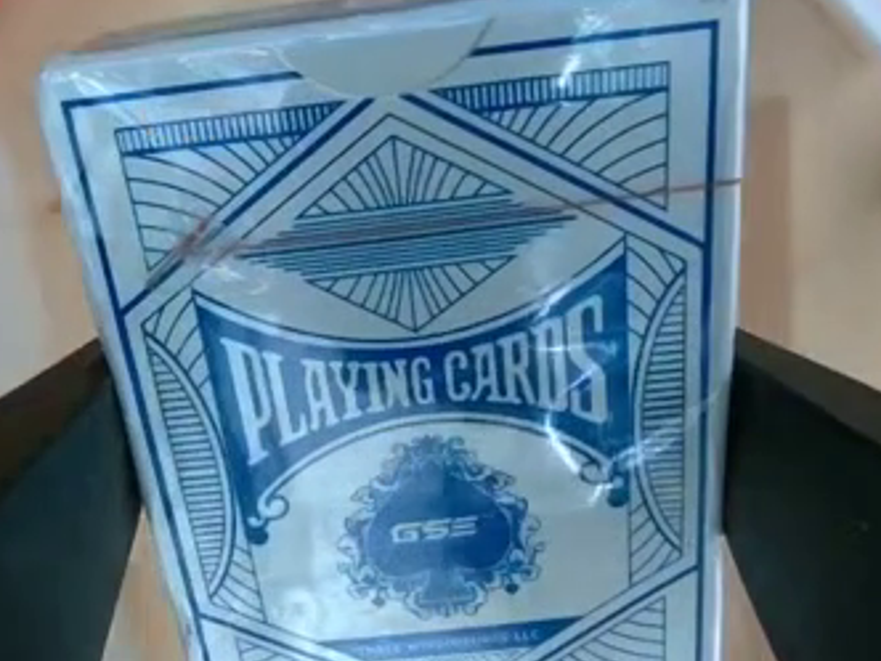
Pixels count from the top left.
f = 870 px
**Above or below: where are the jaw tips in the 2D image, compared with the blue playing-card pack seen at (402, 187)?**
Below

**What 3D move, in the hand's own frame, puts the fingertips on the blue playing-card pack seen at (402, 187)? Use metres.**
Left by 0.006 m, then up by 0.030 m, then back by 0.018 m

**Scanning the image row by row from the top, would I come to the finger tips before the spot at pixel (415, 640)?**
Yes

